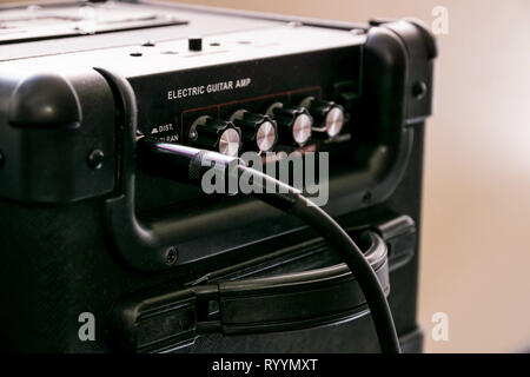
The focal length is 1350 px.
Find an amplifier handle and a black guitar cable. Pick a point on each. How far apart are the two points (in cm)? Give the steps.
Amplifier handle: at (249, 306), depth: about 67.0 cm
Black guitar cable: at (283, 200), depth: about 62.3 cm
Offset across the image: about 5.6 cm
Depth offset = 67.0 - 62.3 = 4.7 cm
Total distance = sqrt(offset across the image^2 + depth offset^2) = sqrt(5.6^2 + 4.7^2) = 7.3 cm
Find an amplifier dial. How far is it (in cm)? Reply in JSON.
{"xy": [216, 136], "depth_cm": 67.9}
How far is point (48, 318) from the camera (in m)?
0.65
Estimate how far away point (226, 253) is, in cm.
71.2
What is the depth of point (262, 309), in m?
0.67
